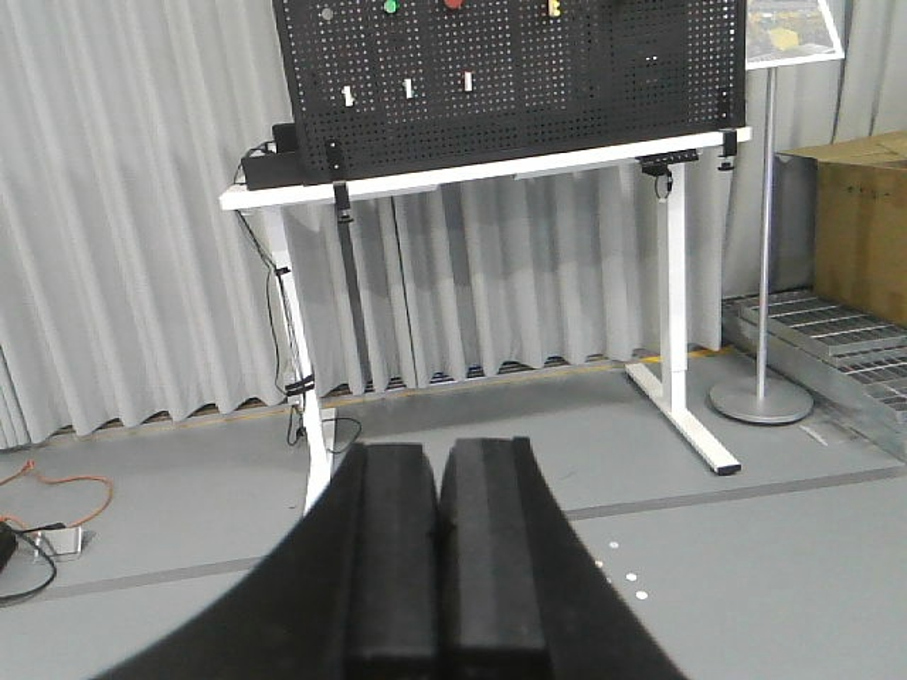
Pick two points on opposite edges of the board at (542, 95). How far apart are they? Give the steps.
Physical size ~ 98.3 cm
Edges: (289, 95), (744, 95)
Apparent size = 744 - 289 = 455 px
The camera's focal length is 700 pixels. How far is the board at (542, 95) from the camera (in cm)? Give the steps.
Depth = focal length * physical size / apparent size = 700 * 98.3 / 455 = 151.2 cm
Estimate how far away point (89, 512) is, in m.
1.914
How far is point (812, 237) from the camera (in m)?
2.539
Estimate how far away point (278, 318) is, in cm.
235.9
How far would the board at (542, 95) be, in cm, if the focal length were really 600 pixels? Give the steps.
Depth = focal length * physical size / apparent size = 600 * 98.3 / 455 = 129.6 cm
